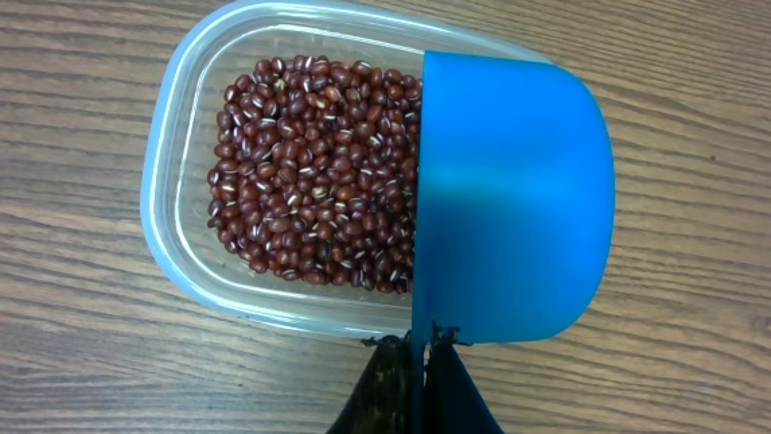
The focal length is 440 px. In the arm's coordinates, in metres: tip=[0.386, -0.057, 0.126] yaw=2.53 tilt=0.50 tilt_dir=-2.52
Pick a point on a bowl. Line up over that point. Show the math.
Bowl: pixel (261, 27)
Where the gripper would land: (391, 296)
Gap right in the image ≈ -0.049 m
Gap up in the image ≈ 0.099 m
Image right, in the arm's axes = (cos(yaw), sin(yaw)) = (cos(2.53), sin(2.53)) = (-0.819, 0.574)
Image up, in the arm's axes = (-sin(yaw), cos(yaw)) = (-0.574, -0.819)
Move = gap right · image right + gap up · image up = -0.049 · (-0.819, 0.574) + 0.099 · (-0.574, -0.819) = (-0.017, -0.109) m
Goal = tip + move = (0.386, -0.057) + (-0.017, -0.109) = (0.369, -0.166) m
Length of the move = √((-0.017)² + (-0.109)²) = 0.110 m
Lined up already (within 0.02 m)? 0.110 ≥ 0.02, so no
